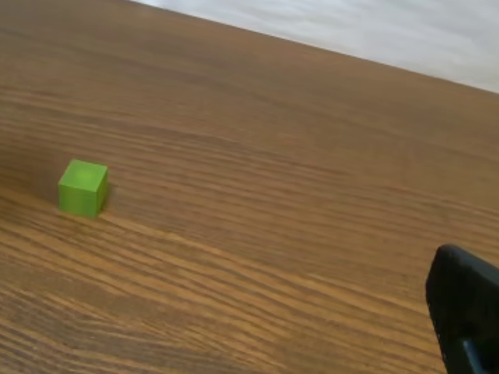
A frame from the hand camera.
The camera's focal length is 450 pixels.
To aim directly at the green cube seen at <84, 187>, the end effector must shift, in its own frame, down.
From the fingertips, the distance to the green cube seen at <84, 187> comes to 22 cm.
